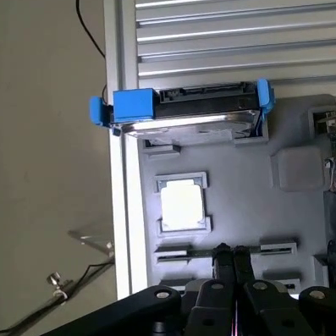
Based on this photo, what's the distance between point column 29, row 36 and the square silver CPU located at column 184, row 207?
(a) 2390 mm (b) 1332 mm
(b) 1332 mm
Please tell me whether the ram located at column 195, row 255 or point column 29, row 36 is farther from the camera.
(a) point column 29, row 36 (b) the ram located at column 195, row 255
(a) point column 29, row 36
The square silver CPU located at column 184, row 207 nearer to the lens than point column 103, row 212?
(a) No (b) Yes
(b) Yes
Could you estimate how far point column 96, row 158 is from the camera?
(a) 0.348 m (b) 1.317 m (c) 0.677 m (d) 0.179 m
(b) 1.317 m
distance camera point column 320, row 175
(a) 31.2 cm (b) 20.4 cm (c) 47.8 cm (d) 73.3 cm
(b) 20.4 cm
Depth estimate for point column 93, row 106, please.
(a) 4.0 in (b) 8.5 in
(b) 8.5 in
